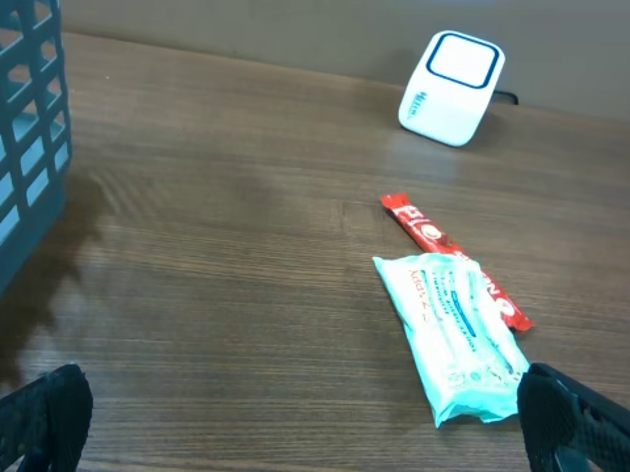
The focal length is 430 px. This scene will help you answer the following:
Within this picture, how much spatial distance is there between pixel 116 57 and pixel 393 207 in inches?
15.36

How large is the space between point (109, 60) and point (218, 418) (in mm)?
457

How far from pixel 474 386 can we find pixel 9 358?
0.852 ft

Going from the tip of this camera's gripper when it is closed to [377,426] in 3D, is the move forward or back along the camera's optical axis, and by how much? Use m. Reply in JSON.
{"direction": "forward", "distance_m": 0.145}

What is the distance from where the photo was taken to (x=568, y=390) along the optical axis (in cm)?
7.9

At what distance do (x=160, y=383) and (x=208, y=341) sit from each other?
36 millimetres

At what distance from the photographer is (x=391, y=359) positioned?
274 mm

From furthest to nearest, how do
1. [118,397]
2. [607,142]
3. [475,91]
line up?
[607,142] → [475,91] → [118,397]

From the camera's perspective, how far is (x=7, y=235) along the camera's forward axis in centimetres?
23.1

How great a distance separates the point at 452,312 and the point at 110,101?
0.39m

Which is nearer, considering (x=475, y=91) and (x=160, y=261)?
(x=160, y=261)

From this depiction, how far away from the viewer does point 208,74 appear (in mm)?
523

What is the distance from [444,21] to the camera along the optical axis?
54.8 cm

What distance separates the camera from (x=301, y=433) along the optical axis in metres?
0.23

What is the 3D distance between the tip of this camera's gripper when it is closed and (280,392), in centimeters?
16.0

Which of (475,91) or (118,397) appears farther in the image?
(475,91)

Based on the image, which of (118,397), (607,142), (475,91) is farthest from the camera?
(607,142)

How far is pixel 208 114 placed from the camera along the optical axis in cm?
45.3

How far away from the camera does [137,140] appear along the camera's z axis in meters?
0.40

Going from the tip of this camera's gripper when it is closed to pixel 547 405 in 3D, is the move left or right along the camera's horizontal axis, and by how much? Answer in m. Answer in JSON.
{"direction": "right", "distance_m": 0.049}

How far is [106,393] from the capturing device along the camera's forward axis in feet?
0.74

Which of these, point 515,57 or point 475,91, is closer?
point 475,91

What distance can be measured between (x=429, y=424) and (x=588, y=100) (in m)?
0.60

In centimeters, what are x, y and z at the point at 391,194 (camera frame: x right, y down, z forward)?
(7.3, -3.9, 40.6)

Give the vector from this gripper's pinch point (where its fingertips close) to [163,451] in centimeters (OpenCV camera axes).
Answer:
(-7.4, 7.4, 11.6)

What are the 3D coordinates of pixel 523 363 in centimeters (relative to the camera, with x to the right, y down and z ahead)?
(12.9, 7.9, 26.3)

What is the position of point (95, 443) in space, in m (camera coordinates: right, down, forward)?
(-0.109, 0.103, 0.207)
